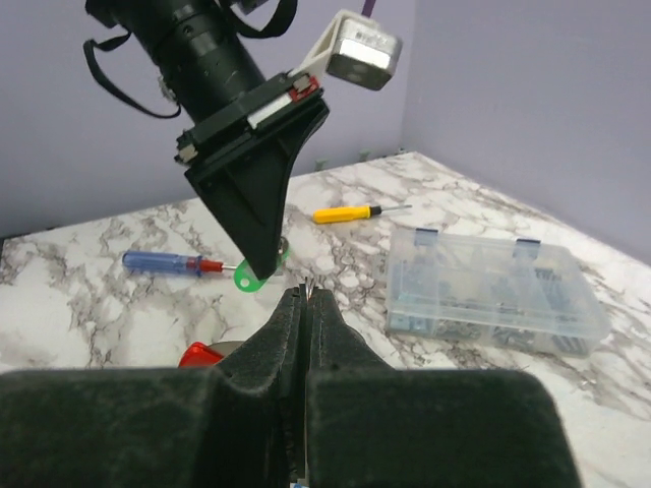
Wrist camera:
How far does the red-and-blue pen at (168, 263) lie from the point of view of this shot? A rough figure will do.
Roughly 46 cm.
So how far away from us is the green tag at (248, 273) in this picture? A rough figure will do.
Roughly 28 cm.
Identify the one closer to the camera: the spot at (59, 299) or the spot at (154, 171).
The spot at (59, 299).
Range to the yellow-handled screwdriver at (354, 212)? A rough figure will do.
Roughly 57 cm.
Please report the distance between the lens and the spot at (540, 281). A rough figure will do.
Roughly 41 cm.
